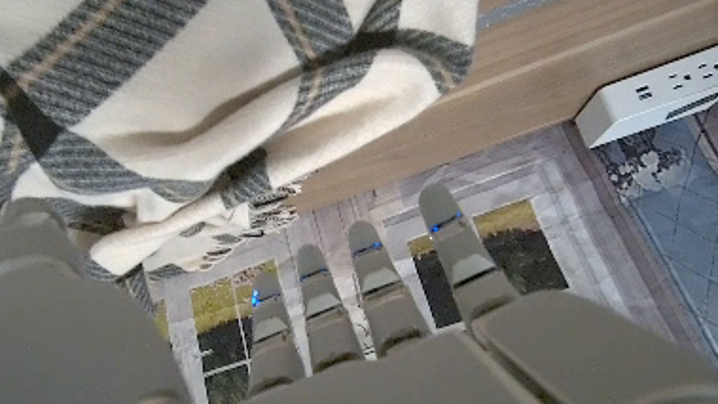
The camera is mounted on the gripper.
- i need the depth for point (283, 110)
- About 10.6in.
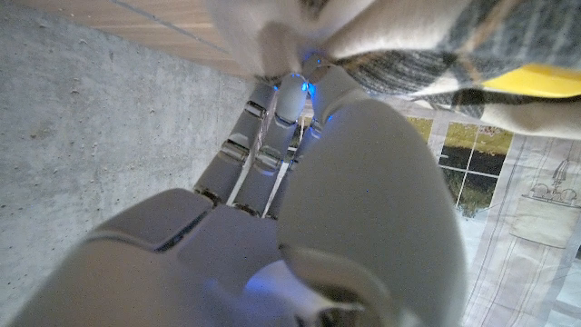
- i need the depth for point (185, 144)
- About 24.9in.
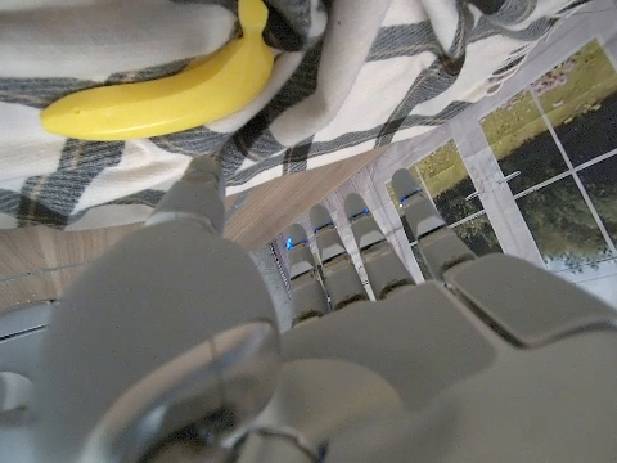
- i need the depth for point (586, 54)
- About 13.5in.
